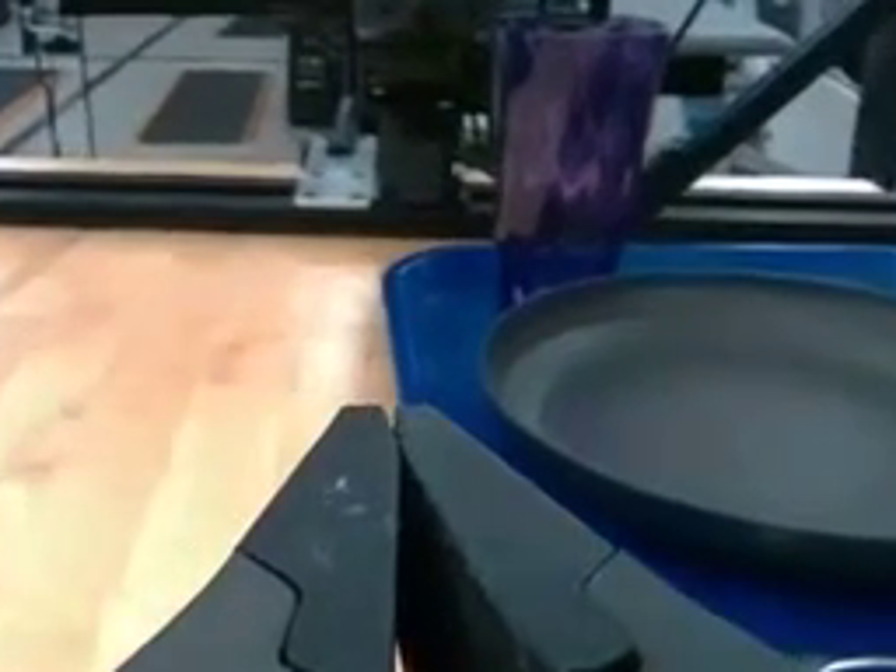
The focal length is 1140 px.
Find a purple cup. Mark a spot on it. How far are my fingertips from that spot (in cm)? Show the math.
Where the fingertips would meet: at (398, 475), depth ≈ 11.0 cm
Purple cup: at (575, 71), depth ≈ 54.2 cm
Forward = object depth − fingertip depth = 54.2 − 11.0 = 43.2 cm
Right of the fingertips ≈ 12.5 cm
Down from the fingertips ≈ -11.8 cm
Distance = √(forward² + right² + down²) = √(43.2² + 12.5² + (-11.8)²) = 46.5 cm
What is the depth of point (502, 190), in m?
0.592
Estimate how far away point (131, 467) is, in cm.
47.3
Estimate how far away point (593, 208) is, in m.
0.573
